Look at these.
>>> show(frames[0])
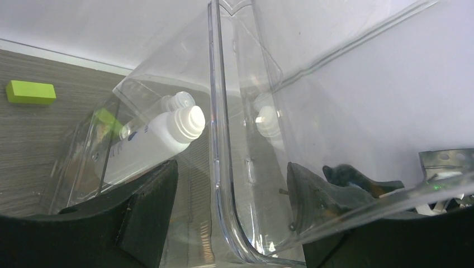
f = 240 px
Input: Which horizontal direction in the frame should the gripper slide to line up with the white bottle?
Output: Left.
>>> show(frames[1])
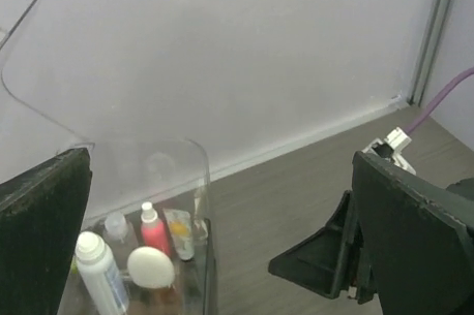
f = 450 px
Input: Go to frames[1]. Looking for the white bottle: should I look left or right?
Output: Left.
